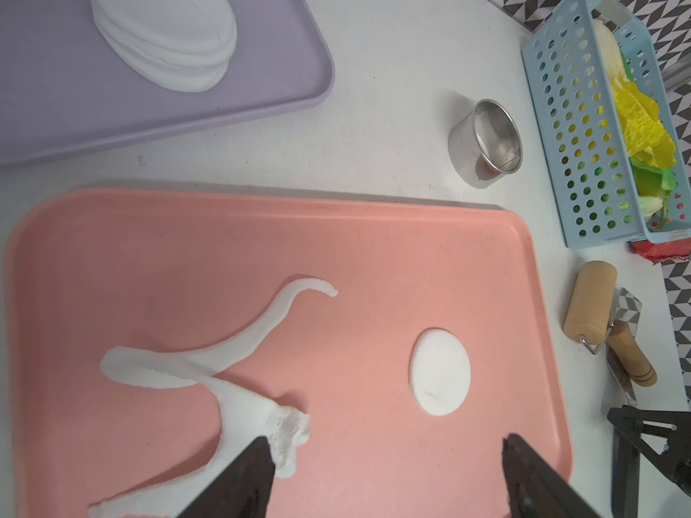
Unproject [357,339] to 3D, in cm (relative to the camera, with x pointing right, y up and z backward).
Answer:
(1.0, -5.7, -21.6)

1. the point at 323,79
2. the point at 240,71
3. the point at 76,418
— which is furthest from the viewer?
the point at 323,79

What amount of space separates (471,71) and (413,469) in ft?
1.324

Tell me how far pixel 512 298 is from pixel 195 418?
11.86 inches

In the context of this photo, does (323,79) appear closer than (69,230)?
No

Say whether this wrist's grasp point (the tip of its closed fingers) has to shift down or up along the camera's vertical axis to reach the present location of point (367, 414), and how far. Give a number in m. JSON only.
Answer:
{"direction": "down", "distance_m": 0.053}

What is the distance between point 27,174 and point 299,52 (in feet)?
0.621

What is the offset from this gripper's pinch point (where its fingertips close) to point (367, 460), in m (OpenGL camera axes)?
(0.009, -0.081, -0.108)

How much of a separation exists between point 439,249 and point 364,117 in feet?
0.430

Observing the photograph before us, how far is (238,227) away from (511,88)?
0.400 meters

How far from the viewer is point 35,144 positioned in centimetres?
16.3

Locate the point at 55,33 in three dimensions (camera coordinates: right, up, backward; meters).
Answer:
(-0.159, 0.117, -0.177)

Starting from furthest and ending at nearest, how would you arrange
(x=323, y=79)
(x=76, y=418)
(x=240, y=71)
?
1. (x=323, y=79)
2. (x=240, y=71)
3. (x=76, y=418)

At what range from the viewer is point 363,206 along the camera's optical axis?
0.232 meters

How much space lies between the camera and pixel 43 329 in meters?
0.148

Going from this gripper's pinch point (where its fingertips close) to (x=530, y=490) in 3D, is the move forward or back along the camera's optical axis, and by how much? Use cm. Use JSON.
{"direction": "back", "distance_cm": 2.6}

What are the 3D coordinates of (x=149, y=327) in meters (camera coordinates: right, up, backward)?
(-0.107, -0.036, -0.166)

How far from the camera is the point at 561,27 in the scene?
13.95 inches

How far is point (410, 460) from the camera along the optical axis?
21.5 centimetres

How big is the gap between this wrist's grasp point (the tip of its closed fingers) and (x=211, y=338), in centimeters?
12.1

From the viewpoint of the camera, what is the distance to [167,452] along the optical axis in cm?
15.8

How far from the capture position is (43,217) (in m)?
0.153

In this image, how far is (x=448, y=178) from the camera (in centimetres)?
29.8

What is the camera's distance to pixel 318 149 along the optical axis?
0.776ft

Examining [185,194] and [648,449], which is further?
[648,449]

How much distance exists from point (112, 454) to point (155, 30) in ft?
0.679

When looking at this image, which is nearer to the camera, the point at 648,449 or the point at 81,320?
the point at 81,320
